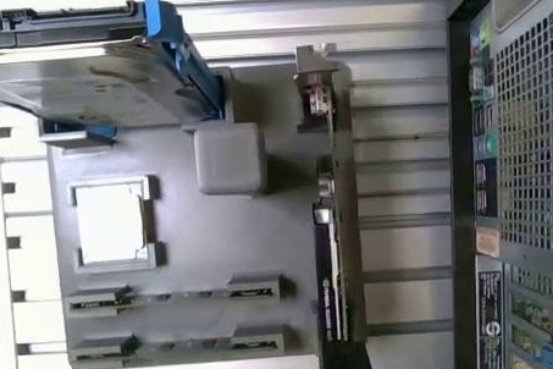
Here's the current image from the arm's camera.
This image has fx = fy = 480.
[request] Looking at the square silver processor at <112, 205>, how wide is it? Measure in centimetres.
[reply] 4.8
